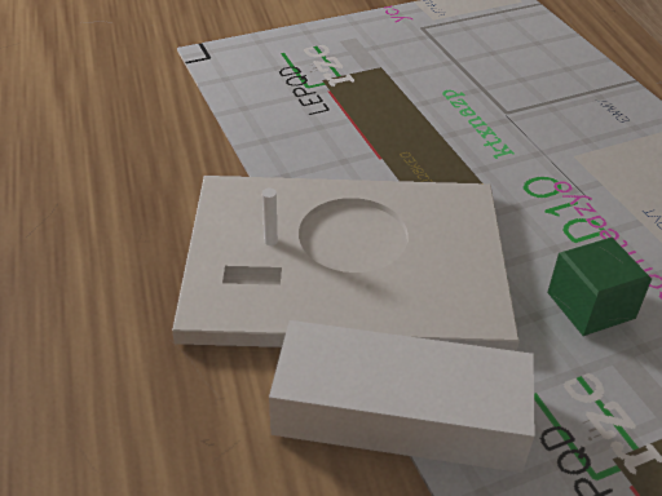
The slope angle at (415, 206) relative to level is 0°.
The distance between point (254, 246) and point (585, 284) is 138 millimetres.
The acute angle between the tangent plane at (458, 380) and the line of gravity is 90°.
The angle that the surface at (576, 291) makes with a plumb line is 0°.
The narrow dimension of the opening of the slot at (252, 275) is 10 millimetres.
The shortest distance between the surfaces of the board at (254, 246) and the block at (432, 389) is 6 millimetres.
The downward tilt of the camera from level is 44°.
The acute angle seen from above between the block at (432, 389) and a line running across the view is 9°.
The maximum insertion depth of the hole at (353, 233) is 4 millimetres.
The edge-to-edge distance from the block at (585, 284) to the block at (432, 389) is 39 millimetres.
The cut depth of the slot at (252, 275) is 5 millimetres.
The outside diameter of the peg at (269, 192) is 6 millimetres.
